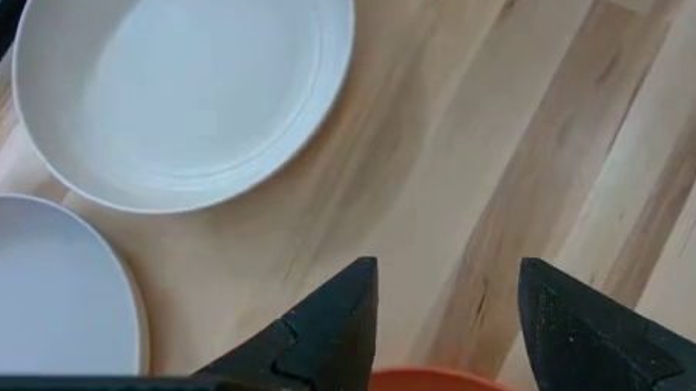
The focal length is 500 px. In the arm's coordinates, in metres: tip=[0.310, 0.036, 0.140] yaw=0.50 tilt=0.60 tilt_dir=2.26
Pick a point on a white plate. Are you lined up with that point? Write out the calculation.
White plate: pixel (183, 43)
Spot straight below the gripper: (468, 301)
Offset right in the image ~ -0.168 m
Offset up in the image ~ 0.154 m
Image right, in the arm's axes = (cos(yaw), sin(yaw)) = (cos(0.50), sin(0.50)) = (0.878, 0.479)
Image up, in the arm's axes = (-sin(yaw), cos(yaw)) = (-0.479, 0.878)
Move = offset right * image right + offset up * image up = -0.168 * (0.878, 0.479) + 0.154 * (-0.479, 0.878) = (-0.221, 0.055) m
Target = tip + move = (0.310, 0.036) + (-0.221, 0.055) = (0.089, 0.091) m
Length of the move = sqrt((-0.221)**2 + 0.055**2) = 0.228 m
Lined up (within 0.02 m)? 0.228 >= 0.02, so no
